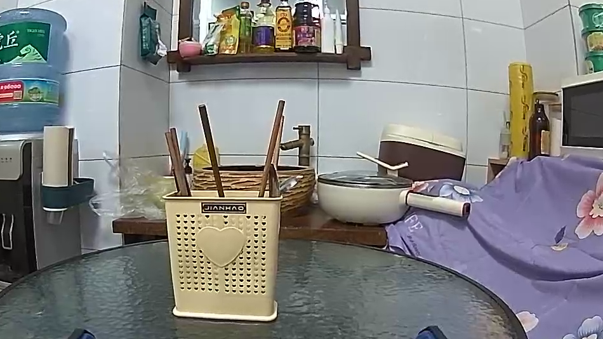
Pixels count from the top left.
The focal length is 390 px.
To pick up the basket near 225,266, how wide is it across? Tell me briefly. About 132 millimeters across.
Camera-to-purple floral cloth range? Tell me briefly. 703 millimeters from the camera.
What is the distance between the purple floral cloth near 570,232 and the basket near 225,266, measured point to point? Tell me briefly. It comes to 821 millimeters.
